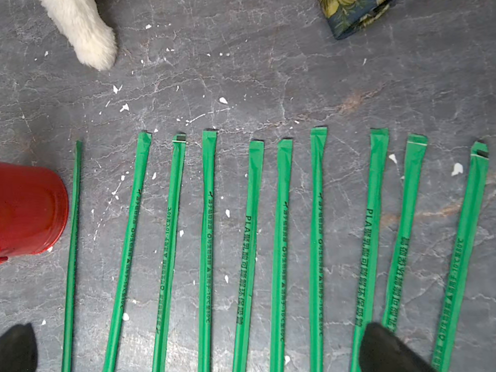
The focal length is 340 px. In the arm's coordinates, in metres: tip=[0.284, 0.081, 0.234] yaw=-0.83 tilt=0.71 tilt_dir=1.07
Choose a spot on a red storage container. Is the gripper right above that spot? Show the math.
Red storage container: pixel (20, 212)
Going straight down, the gripper lands at: (269, 259)
Offset right in the image: about -0.220 m
Offset up in the image: about 0.038 m
Image right, in the arm's axes = (cos(yaw), sin(yaw)) = (cos(-0.83), sin(-0.83)) = (0.675, -0.738)
Image up, in the arm's axes = (-sin(yaw), cos(yaw)) = (0.738, 0.675)
Move = offset right * image right + offset up * image up = -0.220 * (0.675, -0.738) + 0.038 * (0.738, 0.675) = (-0.120, 0.188) m
New position = tip + move = (0.284, 0.081) + (-0.120, 0.188) = (0.164, 0.269) m
Distance to move = sqrt((-0.120)^2 + 0.188^2) = 0.223 m
Lined up (within 0.02 m)? 0.223 >= 0.02, so no
